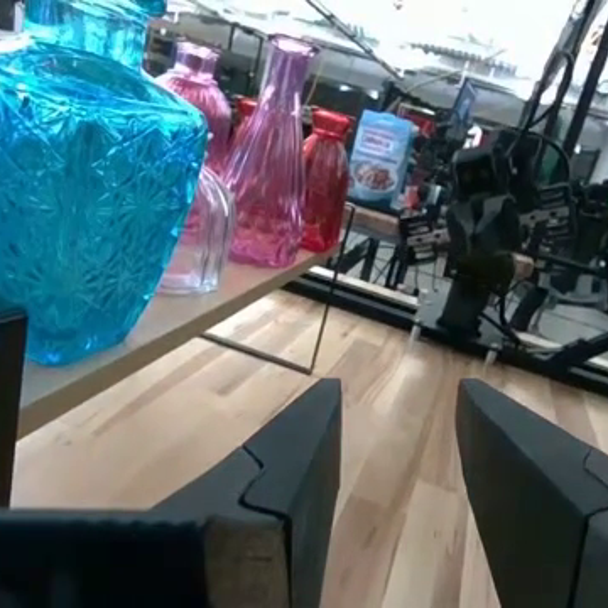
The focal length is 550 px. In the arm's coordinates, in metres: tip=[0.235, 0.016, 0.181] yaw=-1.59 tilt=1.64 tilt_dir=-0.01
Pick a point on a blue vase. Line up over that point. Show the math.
Blue vase: pixel (61, 144)
Spot straight below the gripper: below the picture
Error right in the picture ~ -0.103 m
Error up in the picture ~ 0.060 m
Picture right, in the arm's axes = (cos(yaw), sin(yaw)) = (cos(-1.59), sin(-1.59)) = (-0.019, -1.000)
Picture up, in the arm's axes = (-sin(yaw), cos(yaw)) = (1.000, -0.019)
Move = error right * picture right + error up * picture up = -0.103 * (-0.019, -1.000) + 0.060 * (1.000, -0.019) = (0.062, 0.102) m
Target = tip + move = (0.235, 0.016) + (0.062, 0.102) = (0.297, 0.118) m
Length of the move = sqrt(0.062**2 + 0.102**2) = 0.119 m
Lined up already (within 0.02 m)? 0.119 >= 0.02, so no
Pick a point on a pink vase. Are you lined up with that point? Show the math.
Pink vase: pixel (264, 168)
Spot straight below the gripper: below the picture
Error right in the picture ~ -0.078 m
Error up in the picture ~ 0.275 m
Picture right, in the arm's axes = (cos(yaw), sin(yaw)) = (cos(-1.59), sin(-1.59)) = (-0.019, -1.000)
Picture up, in the arm's axes = (-sin(yaw), cos(yaw)) = (1.000, -0.019)
Move = error right * picture right + error up * picture up = -0.078 * (-0.019, -1.000) + 0.275 * (1.000, -0.019) = (0.276, 0.073) m
Target = tip + move = (0.235, 0.016) + (0.276, 0.073) = (0.511, 0.089) m
Length of the move = sqrt(0.276**2 + 0.073**2) = 0.285 m
Lined up (within 0.02 m)? 0.285 >= 0.02, so no
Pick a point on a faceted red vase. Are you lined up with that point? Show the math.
Faceted red vase: pixel (325, 146)
Spot straight below the gripper: below the picture
Error right in the picture ~ -0.047 m
Error up in the picture ~ 0.340 m
Picture right, in the arm's axes = (cos(yaw), sin(yaw)) = (cos(-1.59), sin(-1.59)) = (-0.019, -1.000)
Picture up, in the arm's axes = (-sin(yaw), cos(yaw)) = (1.000, -0.019)
Move = error right * picture right + error up * picture up = -0.047 * (-0.019, -1.000) + 0.340 * (1.000, -0.019) = (0.341, 0.041) m
Target = tip + move = (0.235, 0.016) + (0.341, 0.041) = (0.576, 0.057) m
Length of the move = sqrt(0.341**2 + 0.041**2) = 0.343 m
Lined up (within 0.02 m)? 0.343 >= 0.02, so no
